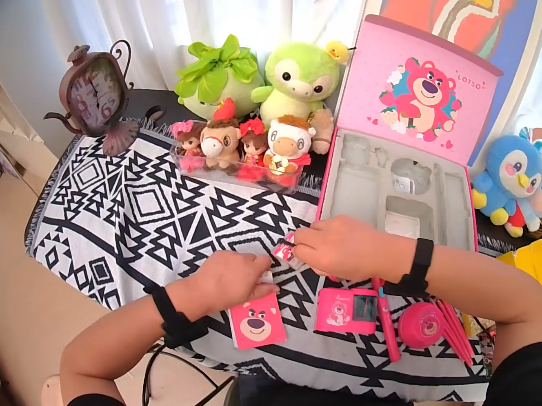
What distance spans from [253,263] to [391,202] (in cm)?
28.3

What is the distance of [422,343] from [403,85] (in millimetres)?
469

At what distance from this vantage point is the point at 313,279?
16.08 inches

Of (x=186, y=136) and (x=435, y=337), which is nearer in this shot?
(x=435, y=337)

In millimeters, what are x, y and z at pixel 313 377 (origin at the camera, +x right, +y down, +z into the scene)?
(58, 280, 326)

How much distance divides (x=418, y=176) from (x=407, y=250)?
0.276 metres

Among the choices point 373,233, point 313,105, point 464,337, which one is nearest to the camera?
point 373,233

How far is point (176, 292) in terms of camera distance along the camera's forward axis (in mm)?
301

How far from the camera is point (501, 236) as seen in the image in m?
0.418

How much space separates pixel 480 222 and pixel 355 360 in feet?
1.404

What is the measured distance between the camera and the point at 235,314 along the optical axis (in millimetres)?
370

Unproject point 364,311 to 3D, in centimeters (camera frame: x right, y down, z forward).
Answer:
(14.3, 17.0, 34.5)

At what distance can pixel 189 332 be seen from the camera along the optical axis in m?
0.317

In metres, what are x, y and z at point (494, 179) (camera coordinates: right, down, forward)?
(0.476, -0.060, 0.381)

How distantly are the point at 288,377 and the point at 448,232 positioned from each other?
37.9cm

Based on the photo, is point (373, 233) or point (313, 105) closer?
point (373, 233)

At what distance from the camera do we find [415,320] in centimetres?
31.6

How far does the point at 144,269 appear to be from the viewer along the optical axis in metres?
0.414

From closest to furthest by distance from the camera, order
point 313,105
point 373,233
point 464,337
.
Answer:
1. point 373,233
2. point 464,337
3. point 313,105

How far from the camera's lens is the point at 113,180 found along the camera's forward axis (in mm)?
517

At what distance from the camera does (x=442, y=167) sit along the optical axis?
438 millimetres

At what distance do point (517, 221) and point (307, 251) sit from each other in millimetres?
557

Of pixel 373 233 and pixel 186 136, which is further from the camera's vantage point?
pixel 186 136
